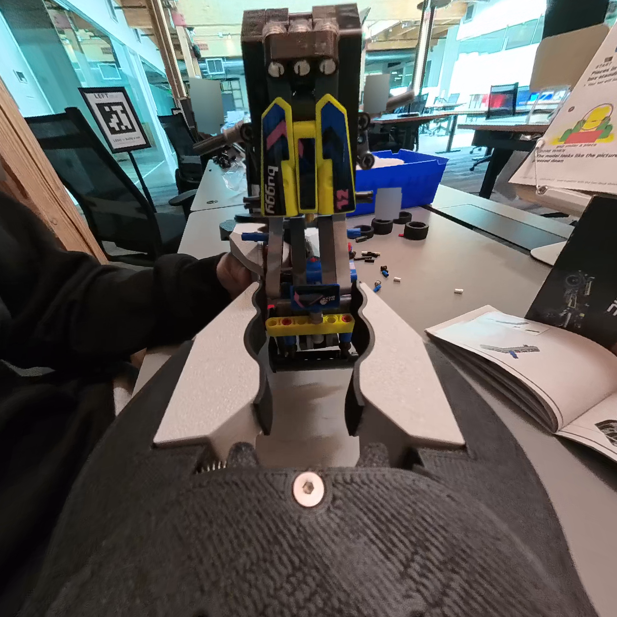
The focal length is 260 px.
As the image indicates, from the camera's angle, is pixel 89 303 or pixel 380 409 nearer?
pixel 380 409

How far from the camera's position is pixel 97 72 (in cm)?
418.7

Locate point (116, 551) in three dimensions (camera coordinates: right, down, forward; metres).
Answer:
(-0.031, 0.039, 0.042)

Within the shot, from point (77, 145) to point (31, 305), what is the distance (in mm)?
1096

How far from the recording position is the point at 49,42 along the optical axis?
3456 mm

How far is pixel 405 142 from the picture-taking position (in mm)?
3066

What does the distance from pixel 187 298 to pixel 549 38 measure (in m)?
2.242

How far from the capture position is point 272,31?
3.32 inches

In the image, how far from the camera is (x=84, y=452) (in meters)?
0.228

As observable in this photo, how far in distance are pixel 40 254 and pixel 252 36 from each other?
343 mm

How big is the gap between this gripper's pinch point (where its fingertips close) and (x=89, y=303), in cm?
27.5

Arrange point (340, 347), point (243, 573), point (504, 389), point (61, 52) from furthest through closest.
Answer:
point (61, 52) > point (504, 389) > point (340, 347) > point (243, 573)

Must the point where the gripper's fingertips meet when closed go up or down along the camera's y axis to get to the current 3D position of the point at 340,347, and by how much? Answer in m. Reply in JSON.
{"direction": "down", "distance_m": 0.036}

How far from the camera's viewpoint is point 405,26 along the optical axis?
15.917ft

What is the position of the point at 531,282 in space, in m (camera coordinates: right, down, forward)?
(0.314, -0.036, 0.365)

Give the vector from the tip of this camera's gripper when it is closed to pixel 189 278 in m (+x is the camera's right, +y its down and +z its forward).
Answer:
(-0.130, -0.019, 0.129)

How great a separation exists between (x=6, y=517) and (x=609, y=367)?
471 mm

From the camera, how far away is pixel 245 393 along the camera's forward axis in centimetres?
7.3

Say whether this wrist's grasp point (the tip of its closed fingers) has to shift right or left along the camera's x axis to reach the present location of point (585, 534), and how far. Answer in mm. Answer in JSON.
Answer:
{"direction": "right", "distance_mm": 166}

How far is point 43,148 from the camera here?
1.014 m

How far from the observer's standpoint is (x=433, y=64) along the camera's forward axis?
4985mm

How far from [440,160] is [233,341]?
70.9cm

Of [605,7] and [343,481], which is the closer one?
[343,481]

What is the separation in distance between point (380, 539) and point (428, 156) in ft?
2.625

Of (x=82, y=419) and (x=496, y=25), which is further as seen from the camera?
(x=496, y=25)

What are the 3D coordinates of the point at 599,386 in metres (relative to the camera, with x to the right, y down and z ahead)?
(0.243, 0.065, 0.216)

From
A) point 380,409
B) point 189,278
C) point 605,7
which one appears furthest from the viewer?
point 605,7
